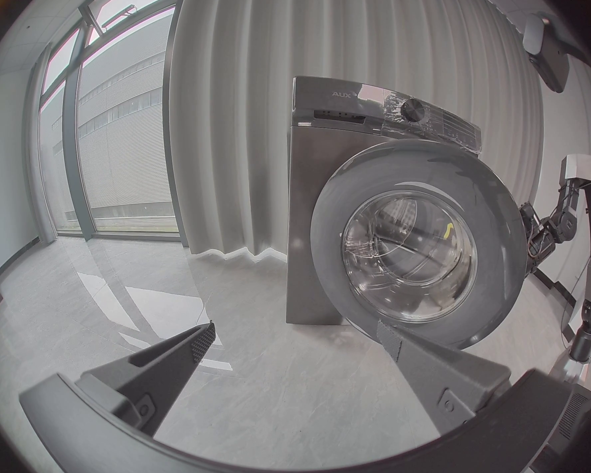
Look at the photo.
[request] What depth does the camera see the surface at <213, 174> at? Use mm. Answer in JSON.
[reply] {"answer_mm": 871}
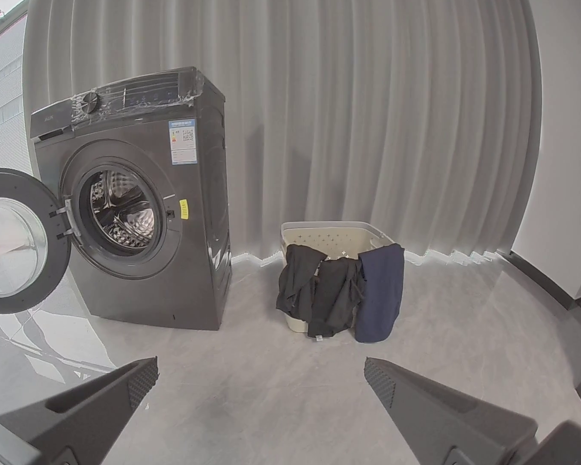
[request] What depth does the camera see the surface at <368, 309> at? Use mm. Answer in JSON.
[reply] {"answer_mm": 702}
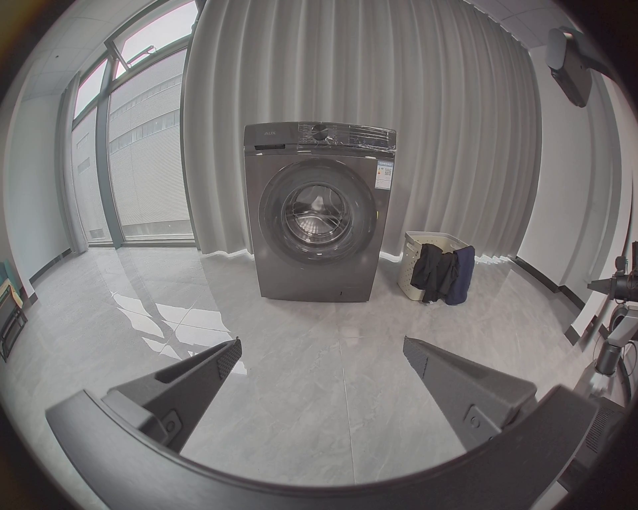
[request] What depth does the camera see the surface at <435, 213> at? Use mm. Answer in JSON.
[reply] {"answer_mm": 1254}
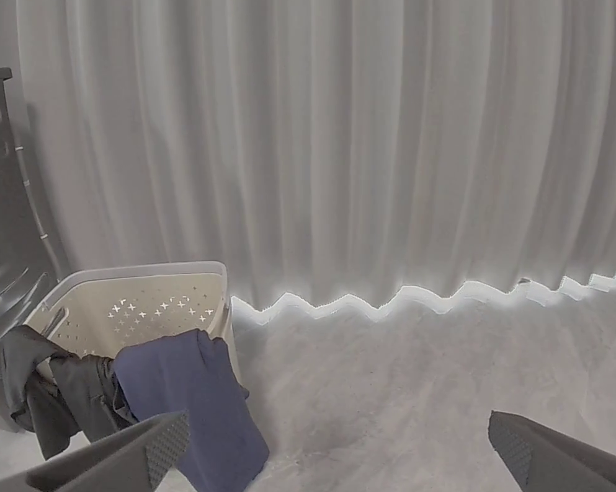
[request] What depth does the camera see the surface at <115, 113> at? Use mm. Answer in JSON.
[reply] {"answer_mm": 799}
